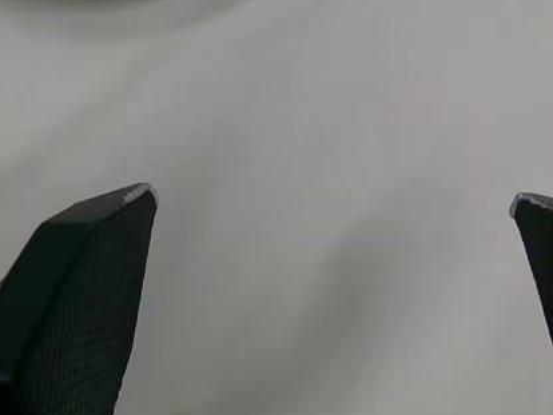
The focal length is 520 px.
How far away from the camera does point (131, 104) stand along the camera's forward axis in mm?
164

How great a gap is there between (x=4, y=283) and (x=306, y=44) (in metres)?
0.141

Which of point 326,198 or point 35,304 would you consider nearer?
point 35,304

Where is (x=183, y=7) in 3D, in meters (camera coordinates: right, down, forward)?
(-0.031, -0.067, 0.172)

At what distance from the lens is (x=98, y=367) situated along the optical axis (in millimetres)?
73

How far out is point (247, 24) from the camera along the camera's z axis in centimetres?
17.7

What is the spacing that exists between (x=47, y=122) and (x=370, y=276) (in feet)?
0.360

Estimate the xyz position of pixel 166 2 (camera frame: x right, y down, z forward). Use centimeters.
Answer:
(-3.7, -6.9, 17.1)

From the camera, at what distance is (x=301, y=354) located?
15.5cm

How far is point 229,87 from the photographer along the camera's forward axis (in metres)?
0.172

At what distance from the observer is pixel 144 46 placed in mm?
168

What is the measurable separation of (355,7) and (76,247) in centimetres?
15.3

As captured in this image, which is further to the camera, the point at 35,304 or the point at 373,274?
the point at 373,274

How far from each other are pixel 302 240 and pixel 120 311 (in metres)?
0.089

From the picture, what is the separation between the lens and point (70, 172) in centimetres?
15.7

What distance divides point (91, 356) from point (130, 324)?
0.016 metres

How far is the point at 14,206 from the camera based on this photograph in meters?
0.153

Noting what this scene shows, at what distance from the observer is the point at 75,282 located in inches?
2.61

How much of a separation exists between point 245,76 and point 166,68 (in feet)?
0.085

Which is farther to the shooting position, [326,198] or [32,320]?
[326,198]

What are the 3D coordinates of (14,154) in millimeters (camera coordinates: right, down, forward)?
(-77, -16, 155)
